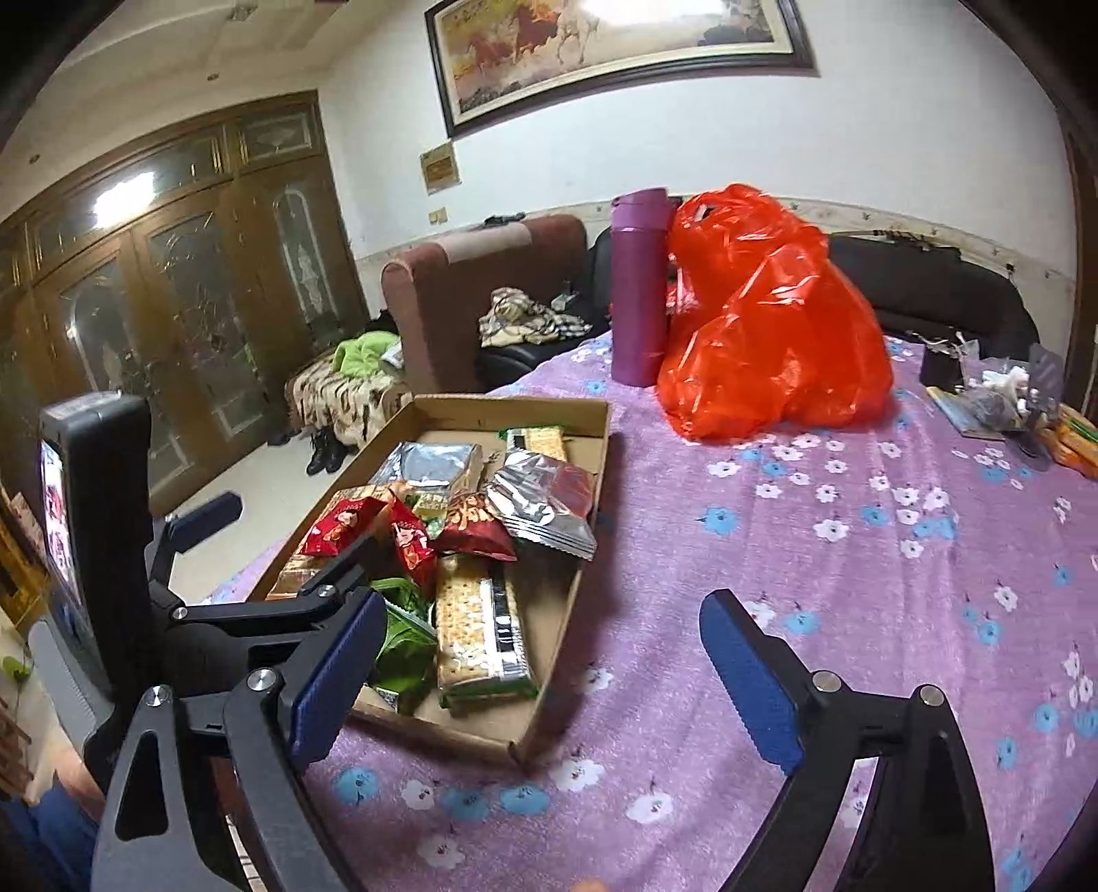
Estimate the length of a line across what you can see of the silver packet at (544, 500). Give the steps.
True span ≈ 6.1 cm
Edge pixels: (487, 482), (587, 514)
Apparent span = √((587 - 487)² + (514 - 482)²) = 105 px
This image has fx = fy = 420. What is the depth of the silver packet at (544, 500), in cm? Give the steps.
Distance from the camera = focal length × true span / apparent span = 420 × 6.1 / 105 = 24.4 cm
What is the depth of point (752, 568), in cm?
24.2
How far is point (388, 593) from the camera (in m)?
0.228
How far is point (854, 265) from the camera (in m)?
1.011
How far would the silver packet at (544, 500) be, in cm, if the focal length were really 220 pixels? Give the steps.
Distance from the camera = focal length × true span / apparent span = 220 × 6.1 / 105 = 12.8 cm
